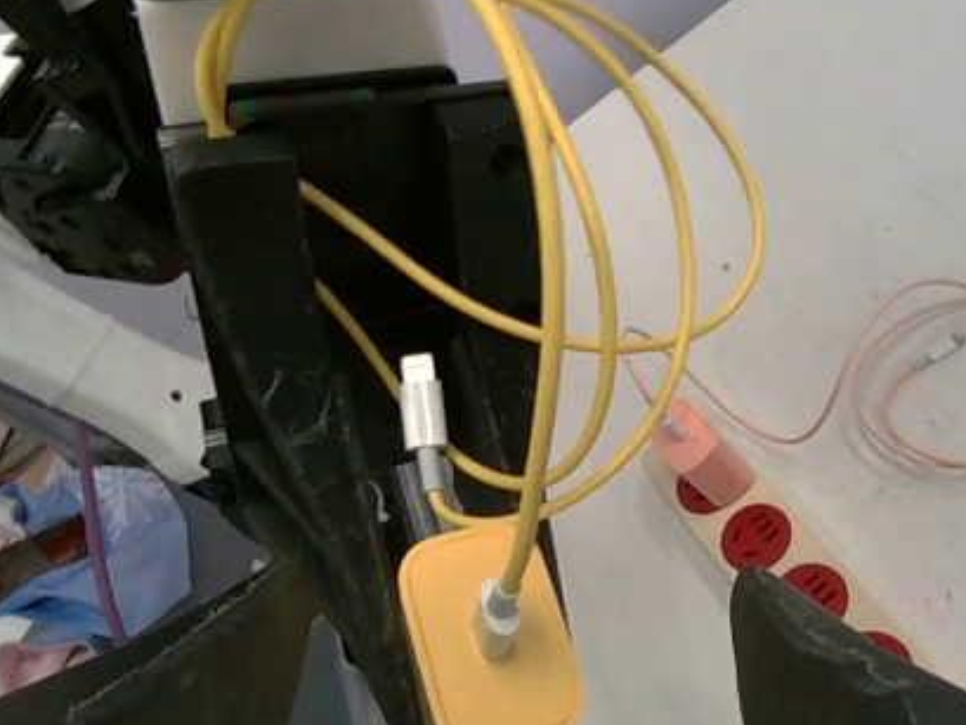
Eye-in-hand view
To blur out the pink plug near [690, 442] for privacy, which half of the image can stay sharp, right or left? left
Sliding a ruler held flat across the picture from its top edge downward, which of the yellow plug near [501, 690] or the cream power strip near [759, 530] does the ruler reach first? the cream power strip
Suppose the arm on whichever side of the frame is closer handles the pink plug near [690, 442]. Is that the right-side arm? yes
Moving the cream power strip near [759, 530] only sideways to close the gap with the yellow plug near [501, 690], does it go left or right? left
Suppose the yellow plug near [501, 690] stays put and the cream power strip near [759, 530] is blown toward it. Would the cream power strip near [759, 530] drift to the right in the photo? no
